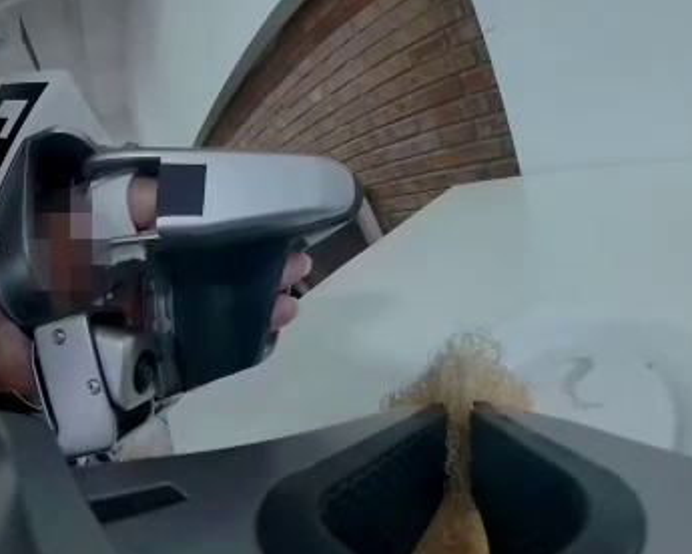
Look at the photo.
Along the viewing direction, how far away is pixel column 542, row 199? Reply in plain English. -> Along the camera's viewing axis, pixel column 542, row 199 is 339 mm out.
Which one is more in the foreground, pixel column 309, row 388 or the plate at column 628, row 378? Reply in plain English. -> Between pixel column 309, row 388 and the plate at column 628, row 378, the one closer to the camera is the plate at column 628, row 378.
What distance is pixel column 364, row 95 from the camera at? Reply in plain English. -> The depth of pixel column 364, row 95 is 884 mm.
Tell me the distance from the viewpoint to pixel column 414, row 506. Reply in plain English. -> By my estimate, pixel column 414, row 506 is 85 mm from the camera.
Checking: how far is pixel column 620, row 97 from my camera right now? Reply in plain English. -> The distance from the camera to pixel column 620, row 97 is 253 mm.
